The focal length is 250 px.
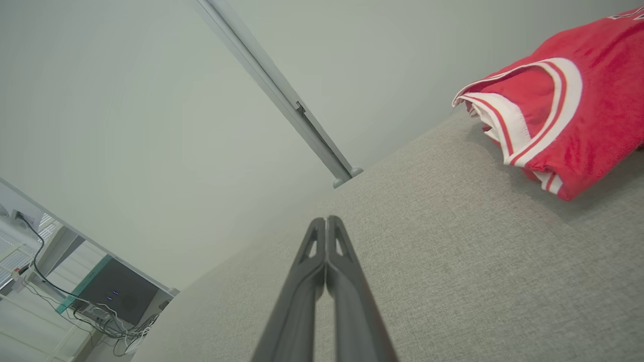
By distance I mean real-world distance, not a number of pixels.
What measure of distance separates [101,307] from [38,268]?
16.97 inches

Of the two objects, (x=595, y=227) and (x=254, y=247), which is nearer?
(x=595, y=227)

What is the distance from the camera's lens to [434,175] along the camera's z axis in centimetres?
30.8

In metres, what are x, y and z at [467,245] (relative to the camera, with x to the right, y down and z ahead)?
(0.128, 0.039, 0.213)

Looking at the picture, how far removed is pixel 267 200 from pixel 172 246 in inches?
19.24

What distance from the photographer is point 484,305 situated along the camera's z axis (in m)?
0.174

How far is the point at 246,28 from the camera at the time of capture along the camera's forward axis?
61.1cm

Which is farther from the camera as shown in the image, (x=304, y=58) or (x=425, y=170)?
(x=304, y=58)

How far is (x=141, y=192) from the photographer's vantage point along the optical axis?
35.08 inches

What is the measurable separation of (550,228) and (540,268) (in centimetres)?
3.6

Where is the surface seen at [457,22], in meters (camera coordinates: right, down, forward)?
(0.327, -0.421, 0.574)

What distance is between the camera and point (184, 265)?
1.088 meters

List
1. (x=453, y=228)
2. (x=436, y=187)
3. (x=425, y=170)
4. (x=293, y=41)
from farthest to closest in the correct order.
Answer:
(x=293, y=41), (x=425, y=170), (x=436, y=187), (x=453, y=228)

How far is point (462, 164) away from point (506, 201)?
0.278 ft

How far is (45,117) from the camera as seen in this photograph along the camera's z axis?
29.67 inches

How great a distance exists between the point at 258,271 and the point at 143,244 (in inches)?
34.61

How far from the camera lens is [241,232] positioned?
97.0 cm

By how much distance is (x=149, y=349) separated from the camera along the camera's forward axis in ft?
1.678

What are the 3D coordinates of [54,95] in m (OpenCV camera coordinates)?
(-0.805, -0.316, 0.718)

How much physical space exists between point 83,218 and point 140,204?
0.283 meters

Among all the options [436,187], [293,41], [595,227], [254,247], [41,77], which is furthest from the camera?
[41,77]

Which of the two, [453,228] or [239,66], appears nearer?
[453,228]

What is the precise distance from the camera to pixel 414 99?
0.673 metres
